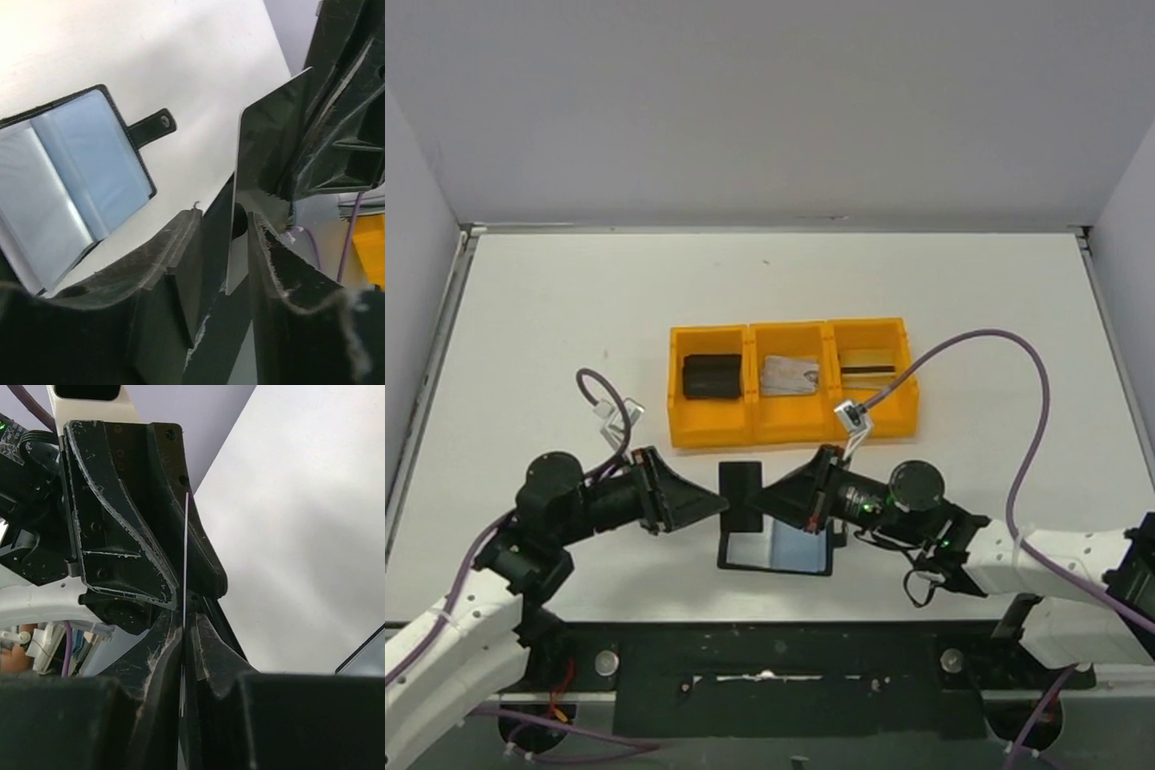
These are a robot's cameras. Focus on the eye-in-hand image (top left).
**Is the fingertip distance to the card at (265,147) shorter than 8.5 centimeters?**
Yes

